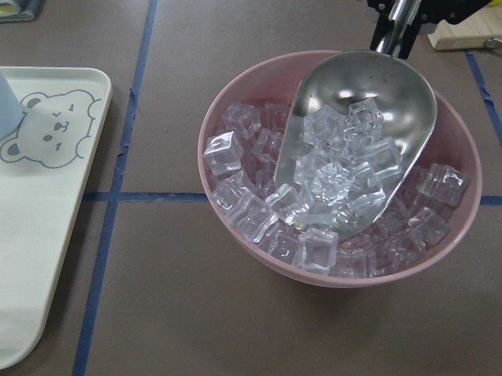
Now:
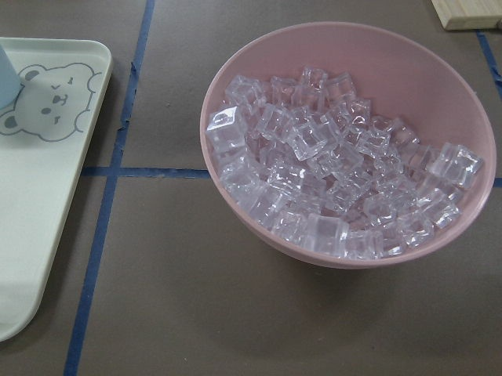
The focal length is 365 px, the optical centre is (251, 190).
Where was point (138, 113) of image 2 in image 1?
[137, 139]
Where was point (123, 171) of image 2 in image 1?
[123, 196]
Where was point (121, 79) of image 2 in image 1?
[121, 105]
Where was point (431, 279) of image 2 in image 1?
[425, 297]
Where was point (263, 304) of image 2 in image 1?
[261, 325]
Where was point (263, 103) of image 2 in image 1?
[259, 127]
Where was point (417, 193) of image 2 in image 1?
[408, 212]
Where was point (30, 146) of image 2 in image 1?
[33, 172]
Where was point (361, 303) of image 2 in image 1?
[357, 323]
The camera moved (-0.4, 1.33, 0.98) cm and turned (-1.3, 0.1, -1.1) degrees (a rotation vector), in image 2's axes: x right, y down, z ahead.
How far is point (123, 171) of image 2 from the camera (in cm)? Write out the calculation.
Same point in image 1: (123, 196)
Lens distortion: small
With the camera's turn undone = (123, 196) rotated by (1.3, -0.1, 1.1) degrees = (122, 185)
Shift in y = 185 - 171 = 14 px
Pixels from centre = 185 - 190 = -5 px
Depth = (focal length * move down - pixels from centre * move ahead) / shift = (365 * 1.33 - (-5) * 0.98) / 14 = (485.45 - (-4.9)) / 14 = 490.35 / 14 = 35.0 cm
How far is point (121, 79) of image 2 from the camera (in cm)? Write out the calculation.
Same point in image 1: (121, 105)
Lens distortion: small
With the camera's turn undone = (121, 105) rotated by (1.3, -0.1, 1.1) degrees = (121, 94)
Shift in y = 94 - 79 = 15 px
Pixels from centre = 94 - 190 = -96 px
Depth = (focal length * move down - pixels from centre * move ahead) / shift = (365 * 1.33 - (-96) * 0.98) / 15 = (485.45 - (-94.08)) / 15 = 579.53 / 15 = 38.6 cm
